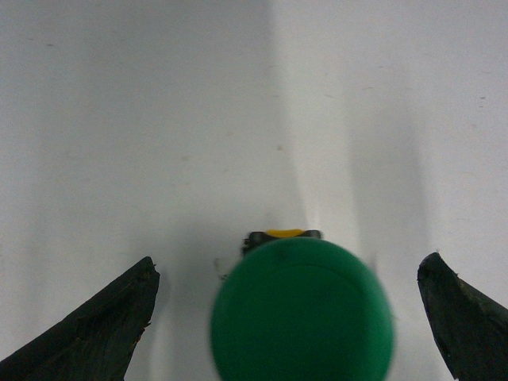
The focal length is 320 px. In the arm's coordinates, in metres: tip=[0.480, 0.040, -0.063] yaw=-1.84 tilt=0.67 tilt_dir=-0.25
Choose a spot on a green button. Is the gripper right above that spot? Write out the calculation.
Green button: pixel (302, 311)
Spot straight below the gripper: (288, 270)
Offset right in the picture ~ 0.002 m
Offset up in the picture ~ -0.006 m
Picture right, in the arm's axes = (cos(yaw), sin(yaw)) = (cos(-1.84), sin(-1.84)) = (-0.266, -0.964)
Picture up, in the arm's axes = (-sin(yaw), cos(yaw)) = (0.964, -0.266)
Move = offset right * picture right + offset up * picture up = 0.002 * (-0.266, -0.964) + (-0.006) * (0.964, -0.266) = (-0.006, 0.000) m
New position = tip + move = (0.480, 0.040) + (-0.006, 0.000) = (0.474, 0.040) m
Length of the move = sqrt((-0.006)**2 + 0.000**2) = 0.006 m
Lined up (within 0.02 m)? 0.006 < 0.02, so yes
